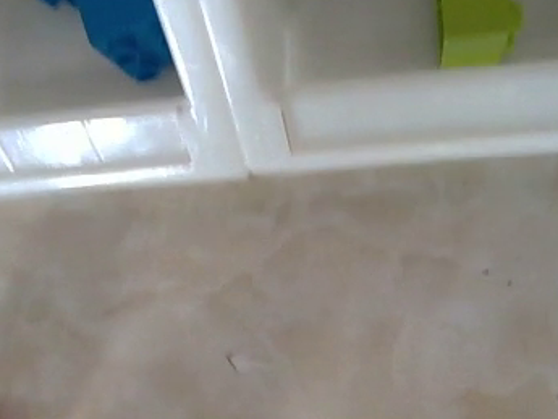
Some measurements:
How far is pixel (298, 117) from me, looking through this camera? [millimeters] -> 185
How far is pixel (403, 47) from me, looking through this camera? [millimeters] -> 224
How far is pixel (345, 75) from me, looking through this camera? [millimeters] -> 226
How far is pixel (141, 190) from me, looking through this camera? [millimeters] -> 240
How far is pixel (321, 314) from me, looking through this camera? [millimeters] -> 218
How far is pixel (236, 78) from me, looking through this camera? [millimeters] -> 176
